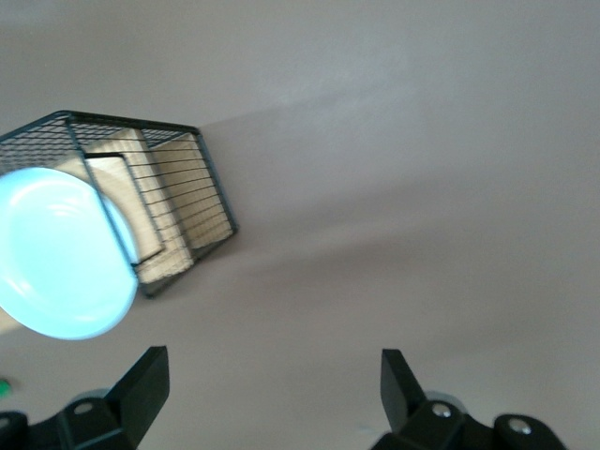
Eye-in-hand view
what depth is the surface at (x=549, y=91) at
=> approximately 44.1 centimetres
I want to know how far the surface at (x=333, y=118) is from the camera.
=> approximately 47.9 centimetres
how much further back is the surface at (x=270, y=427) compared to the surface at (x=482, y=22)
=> approximately 16.8 centimetres
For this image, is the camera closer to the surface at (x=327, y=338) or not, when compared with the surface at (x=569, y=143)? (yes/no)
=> no
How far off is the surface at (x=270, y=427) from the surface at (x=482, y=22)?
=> approximately 66.2 centimetres
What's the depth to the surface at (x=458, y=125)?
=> approximately 46.2 centimetres
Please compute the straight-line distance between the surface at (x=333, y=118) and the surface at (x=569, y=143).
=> approximately 29.9 centimetres
